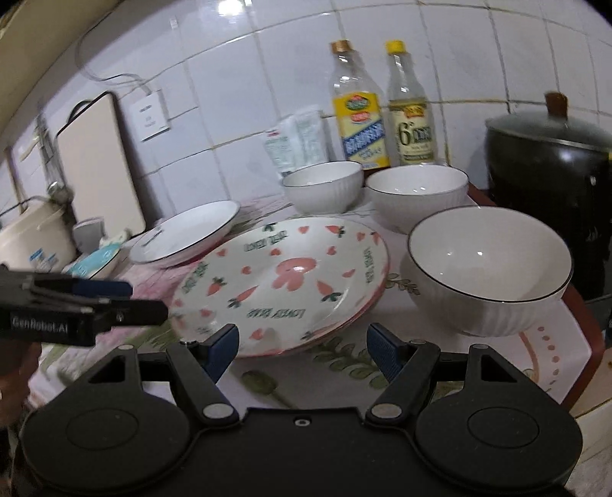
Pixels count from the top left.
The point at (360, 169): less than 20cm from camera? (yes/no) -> No
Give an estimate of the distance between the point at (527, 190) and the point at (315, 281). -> 29.1cm
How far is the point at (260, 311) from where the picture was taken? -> 24.5cm
